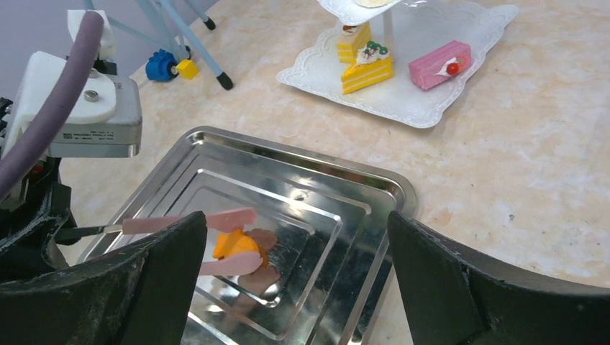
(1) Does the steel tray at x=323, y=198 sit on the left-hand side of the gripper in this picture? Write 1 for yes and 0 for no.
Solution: 0
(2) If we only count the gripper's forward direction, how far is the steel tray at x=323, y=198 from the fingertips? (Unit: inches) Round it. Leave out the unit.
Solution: 5
